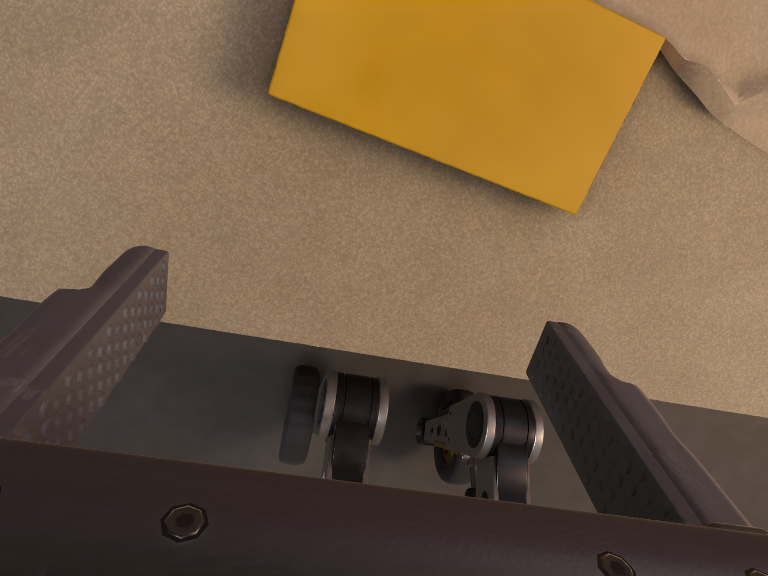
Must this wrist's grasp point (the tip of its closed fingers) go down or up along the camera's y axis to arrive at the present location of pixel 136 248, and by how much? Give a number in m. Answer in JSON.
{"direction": "up", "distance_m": 0.019}

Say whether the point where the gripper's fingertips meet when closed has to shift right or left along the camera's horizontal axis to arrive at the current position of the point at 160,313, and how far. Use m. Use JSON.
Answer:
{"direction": "left", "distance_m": 0.056}

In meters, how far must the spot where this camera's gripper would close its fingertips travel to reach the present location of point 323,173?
0.221

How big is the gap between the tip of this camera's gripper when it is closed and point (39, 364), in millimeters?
83

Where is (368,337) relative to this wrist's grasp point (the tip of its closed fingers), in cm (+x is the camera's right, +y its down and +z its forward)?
(-0.5, 3.0, 24.7)

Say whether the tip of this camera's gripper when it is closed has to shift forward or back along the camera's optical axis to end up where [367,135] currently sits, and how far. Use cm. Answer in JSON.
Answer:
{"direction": "forward", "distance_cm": 19.3}

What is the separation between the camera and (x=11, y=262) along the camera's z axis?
356 millimetres

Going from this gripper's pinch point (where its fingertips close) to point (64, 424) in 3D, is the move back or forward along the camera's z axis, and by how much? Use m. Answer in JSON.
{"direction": "back", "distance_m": 0.061}

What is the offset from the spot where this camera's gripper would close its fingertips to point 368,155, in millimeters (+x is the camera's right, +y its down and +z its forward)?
(-4, -99, 198)

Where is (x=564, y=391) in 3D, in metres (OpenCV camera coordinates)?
(0.049, 0.028, 0.139)

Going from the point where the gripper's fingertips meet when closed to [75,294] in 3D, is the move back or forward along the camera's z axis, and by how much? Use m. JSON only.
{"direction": "back", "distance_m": 0.043}

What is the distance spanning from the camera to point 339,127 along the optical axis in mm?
342

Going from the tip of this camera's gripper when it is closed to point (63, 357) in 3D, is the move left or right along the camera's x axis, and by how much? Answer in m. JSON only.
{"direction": "left", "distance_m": 0.051}

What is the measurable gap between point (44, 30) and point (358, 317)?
0.886 ft

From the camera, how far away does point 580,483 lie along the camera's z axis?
1388mm

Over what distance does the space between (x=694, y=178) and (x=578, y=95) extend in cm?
12.2

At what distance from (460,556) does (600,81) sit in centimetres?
33.7

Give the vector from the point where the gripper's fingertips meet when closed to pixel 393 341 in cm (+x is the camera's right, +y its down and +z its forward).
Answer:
(1.4, 3.4, 25.0)

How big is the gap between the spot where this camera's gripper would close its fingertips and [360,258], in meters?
0.226

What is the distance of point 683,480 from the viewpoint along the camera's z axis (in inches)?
3.91
